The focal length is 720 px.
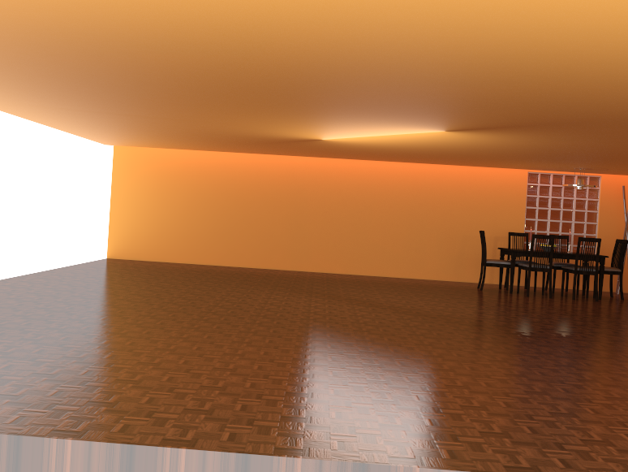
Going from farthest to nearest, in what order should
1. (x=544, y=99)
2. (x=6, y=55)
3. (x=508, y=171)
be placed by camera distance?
(x=508, y=171), (x=544, y=99), (x=6, y=55)

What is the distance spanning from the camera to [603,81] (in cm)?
407

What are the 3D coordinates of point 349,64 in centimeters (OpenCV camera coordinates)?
(19, -95, 397)

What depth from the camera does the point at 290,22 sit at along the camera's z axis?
3151 millimetres

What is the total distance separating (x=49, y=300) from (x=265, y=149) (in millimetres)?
4250

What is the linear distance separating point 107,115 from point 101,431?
4.79 metres

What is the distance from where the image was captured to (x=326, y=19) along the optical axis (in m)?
3.08

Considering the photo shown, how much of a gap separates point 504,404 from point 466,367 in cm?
86

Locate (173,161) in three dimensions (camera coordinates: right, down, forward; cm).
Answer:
(-217, -115, 1097)

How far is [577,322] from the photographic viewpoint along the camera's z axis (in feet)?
23.2

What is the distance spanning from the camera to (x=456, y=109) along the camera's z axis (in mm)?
5334

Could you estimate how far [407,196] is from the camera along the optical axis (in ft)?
35.9

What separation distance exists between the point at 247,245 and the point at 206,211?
2.67 feet

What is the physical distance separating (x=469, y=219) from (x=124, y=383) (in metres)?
8.22

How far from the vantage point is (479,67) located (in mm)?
3877

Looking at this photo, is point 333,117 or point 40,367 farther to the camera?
point 333,117

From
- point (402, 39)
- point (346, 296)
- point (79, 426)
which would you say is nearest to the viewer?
point (79, 426)

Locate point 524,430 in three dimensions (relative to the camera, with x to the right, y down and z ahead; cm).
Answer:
(91, 84, 317)

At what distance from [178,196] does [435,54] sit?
7.85 metres

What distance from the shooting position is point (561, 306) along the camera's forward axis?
8.39m

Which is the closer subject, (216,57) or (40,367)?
(40,367)

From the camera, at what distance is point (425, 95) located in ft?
15.8
